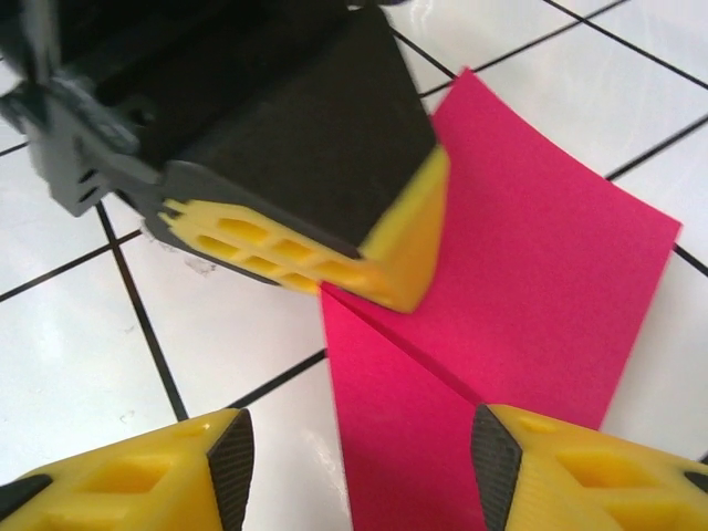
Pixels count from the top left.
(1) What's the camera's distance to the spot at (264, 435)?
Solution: 15.1 cm
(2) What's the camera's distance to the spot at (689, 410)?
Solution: 14.6 cm
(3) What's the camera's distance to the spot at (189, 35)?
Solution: 7.4 cm
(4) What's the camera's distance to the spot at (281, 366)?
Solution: 16.4 cm
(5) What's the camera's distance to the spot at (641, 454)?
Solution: 6.8 cm
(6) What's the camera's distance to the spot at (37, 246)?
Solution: 20.4 cm
